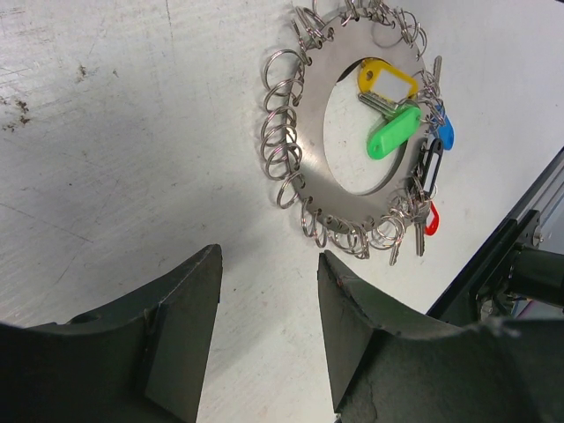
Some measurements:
Which side of the image has the yellow key located at (x=381, y=78) in it, left or right? right
Which side of the image centre has room free of the green tag located at (x=397, y=132), right or left? left
